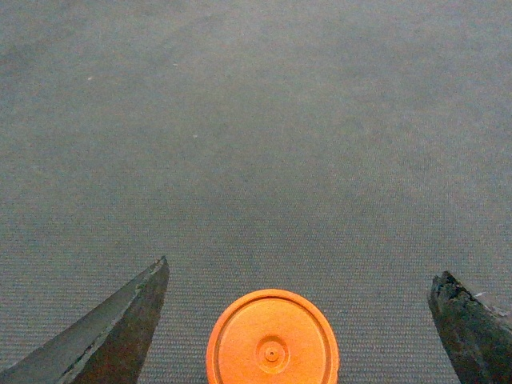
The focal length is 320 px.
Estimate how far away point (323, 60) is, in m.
0.416
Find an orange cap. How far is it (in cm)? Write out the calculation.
Position in the image: (273, 338)
Edge pixels: (210, 336), (334, 336)
Apparent span = 334 − 210 = 124 px
Physical span ≈ 4.3 cm
Depth = focal length × physical span ÷ apparent span = 320 × 4.3 ÷ 124 = 11.1 cm
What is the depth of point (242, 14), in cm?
53.1
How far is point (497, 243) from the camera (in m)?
0.226
